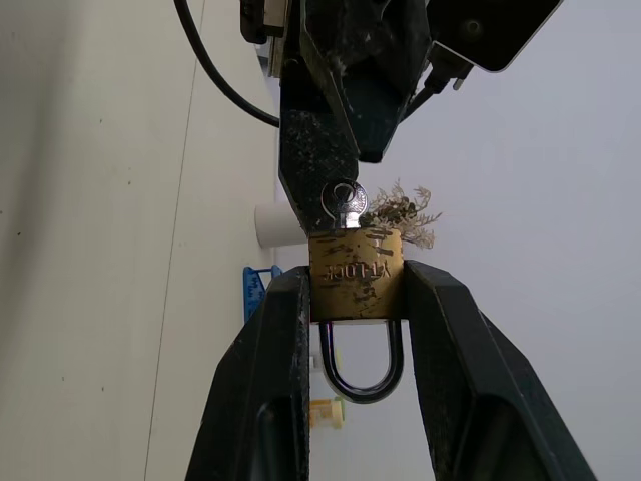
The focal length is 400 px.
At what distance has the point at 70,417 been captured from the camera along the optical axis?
0.208 meters

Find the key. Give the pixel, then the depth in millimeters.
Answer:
(345, 205), 114 millimeters

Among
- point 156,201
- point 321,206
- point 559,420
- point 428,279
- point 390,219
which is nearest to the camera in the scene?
point 559,420

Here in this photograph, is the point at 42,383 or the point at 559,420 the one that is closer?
the point at 559,420

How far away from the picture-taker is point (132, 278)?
276 mm

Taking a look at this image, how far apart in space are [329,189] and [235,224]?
0.429 metres

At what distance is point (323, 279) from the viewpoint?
97mm

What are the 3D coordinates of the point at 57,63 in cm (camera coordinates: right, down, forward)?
(-15.1, -10.2, 22.5)

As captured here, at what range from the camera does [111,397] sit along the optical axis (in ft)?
0.793

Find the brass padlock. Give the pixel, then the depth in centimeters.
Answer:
(355,273), 9.6 centimeters

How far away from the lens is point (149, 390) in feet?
0.931

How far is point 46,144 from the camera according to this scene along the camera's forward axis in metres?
0.211

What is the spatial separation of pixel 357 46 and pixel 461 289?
59 mm

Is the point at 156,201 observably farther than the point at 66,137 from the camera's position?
Yes

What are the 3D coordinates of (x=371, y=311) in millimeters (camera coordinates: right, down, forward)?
(13, 17, 94)

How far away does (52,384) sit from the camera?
19.8 cm

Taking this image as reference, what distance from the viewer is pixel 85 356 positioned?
22.3 cm

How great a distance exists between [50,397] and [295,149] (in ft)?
0.606

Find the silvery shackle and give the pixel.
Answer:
[362, 370]

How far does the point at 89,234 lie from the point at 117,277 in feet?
0.117
